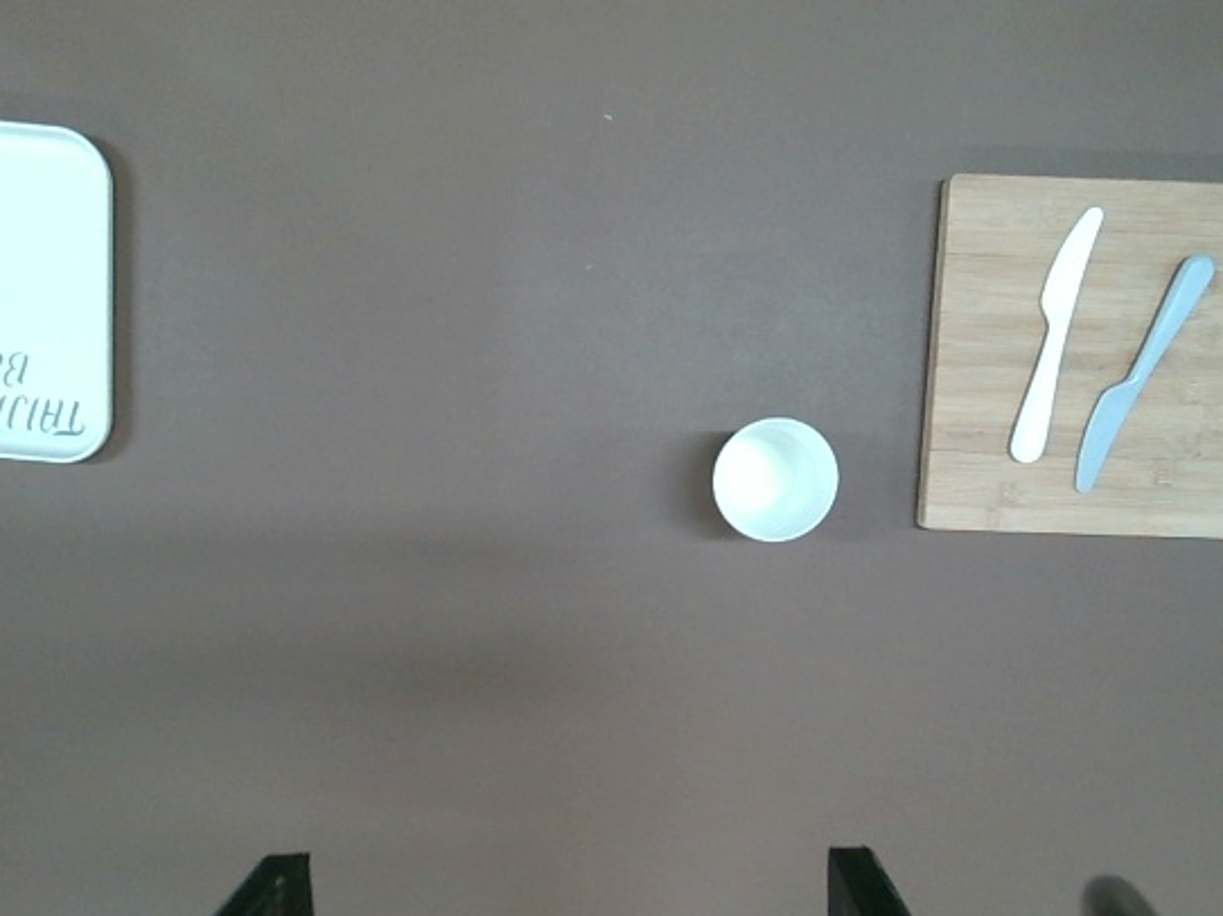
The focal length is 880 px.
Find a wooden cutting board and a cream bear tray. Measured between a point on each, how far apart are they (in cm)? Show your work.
Wooden cutting board: at (1131, 357), depth ≈ 59.2 cm
Cream bear tray: at (3, 289), depth ≈ 58.7 cm
Gap in the image plane ≈ 76.9 cm
Depth gap = 59.2 − 58.7 = 0.5 cm
Total distance = √(gap in the image plane² + depth gap²) = √(76.9² + 0.5²) = 76.9 cm
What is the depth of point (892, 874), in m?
0.660
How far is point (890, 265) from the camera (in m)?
0.596
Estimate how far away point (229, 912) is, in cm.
12.8
